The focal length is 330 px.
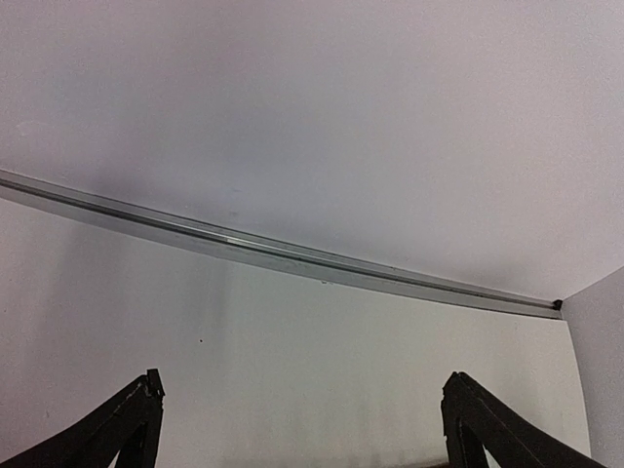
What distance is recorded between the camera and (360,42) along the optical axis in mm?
188

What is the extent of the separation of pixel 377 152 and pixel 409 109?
0.160ft

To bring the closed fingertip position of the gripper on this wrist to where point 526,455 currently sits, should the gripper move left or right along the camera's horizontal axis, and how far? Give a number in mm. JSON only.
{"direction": "right", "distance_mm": 48}

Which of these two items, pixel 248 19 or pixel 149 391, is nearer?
pixel 149 391

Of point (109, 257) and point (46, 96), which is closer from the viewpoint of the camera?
point (46, 96)

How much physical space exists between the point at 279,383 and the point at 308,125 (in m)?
0.219

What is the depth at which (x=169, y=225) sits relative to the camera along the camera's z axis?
324mm

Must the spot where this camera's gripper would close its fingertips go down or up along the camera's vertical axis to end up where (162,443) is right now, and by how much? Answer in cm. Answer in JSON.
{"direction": "down", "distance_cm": 11.2}

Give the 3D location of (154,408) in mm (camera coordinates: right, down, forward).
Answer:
(-47, 57, 87)

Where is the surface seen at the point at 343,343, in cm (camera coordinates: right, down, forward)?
(4.2, 11.6, 32.1)

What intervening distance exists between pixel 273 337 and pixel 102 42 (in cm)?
28.0

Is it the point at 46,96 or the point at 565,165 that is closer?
the point at 46,96

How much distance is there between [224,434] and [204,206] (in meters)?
0.214

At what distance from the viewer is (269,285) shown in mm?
323

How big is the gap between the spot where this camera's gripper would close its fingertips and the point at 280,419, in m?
0.196

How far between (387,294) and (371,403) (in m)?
0.132

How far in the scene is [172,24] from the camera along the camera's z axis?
0.566ft

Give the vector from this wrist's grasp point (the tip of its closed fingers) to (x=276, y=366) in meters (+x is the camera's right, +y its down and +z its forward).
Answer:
(-0.023, 0.071, 0.187)

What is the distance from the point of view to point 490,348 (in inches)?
16.11

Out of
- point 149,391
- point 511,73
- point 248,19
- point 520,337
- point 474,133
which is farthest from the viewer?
point 520,337

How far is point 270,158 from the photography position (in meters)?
0.274

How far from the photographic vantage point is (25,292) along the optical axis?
0.211 meters

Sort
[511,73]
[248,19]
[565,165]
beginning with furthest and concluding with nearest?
[565,165] > [511,73] > [248,19]

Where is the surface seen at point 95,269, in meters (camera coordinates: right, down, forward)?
(-0.183, 0.036, 0.253)

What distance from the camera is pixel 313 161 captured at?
0.276 m

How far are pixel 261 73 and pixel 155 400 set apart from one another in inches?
7.88

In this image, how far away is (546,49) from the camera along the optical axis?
0.172m
